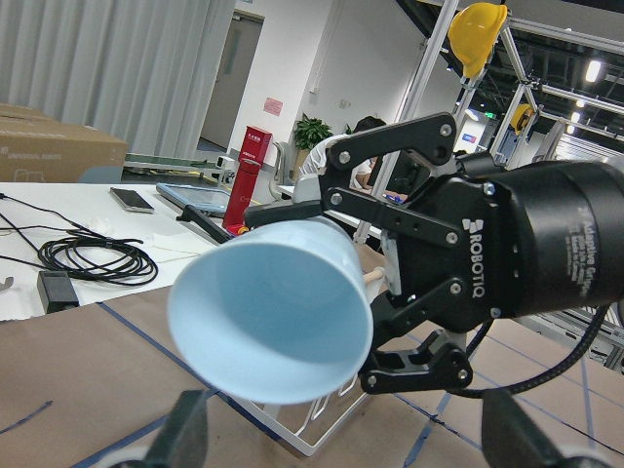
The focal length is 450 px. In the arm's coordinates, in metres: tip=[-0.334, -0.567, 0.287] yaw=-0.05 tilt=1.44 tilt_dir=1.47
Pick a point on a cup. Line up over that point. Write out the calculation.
Cup: pixel (274, 321)
Spot straight below the gripper: below the picture
Gap right in the picture ≈ -0.031 m
Gap up in the picture ≈ 0.059 m
Picture right, in the arm's axes = (cos(yaw), sin(yaw)) = (cos(-0.05), sin(-0.05)) = (0.999, -0.050)
Picture up, in the arm's axes = (-sin(yaw), cos(yaw)) = (0.050, 0.999)
Move = gap right × picture right + gap up × picture up = -0.031 × (0.999, -0.050) + 0.059 × (0.050, 0.999) = (-0.028, 0.060) m
Target = tip + move = (-0.334, -0.567) + (-0.028, 0.060) = (-0.362, -0.507) m
Distance to move = √((-0.028)² + 0.060²) = 0.066 m
Lined up before moving (within 0.02 m)? 0.066 ≥ 0.02, so no
